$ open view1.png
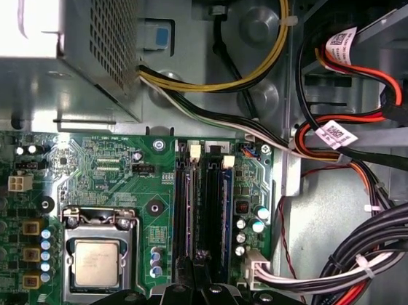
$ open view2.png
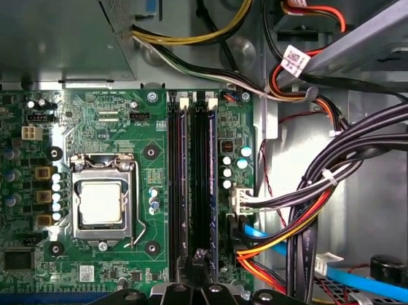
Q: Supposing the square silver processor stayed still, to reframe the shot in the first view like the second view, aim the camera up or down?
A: down
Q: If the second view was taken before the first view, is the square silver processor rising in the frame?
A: no
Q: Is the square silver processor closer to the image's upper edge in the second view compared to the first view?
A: yes
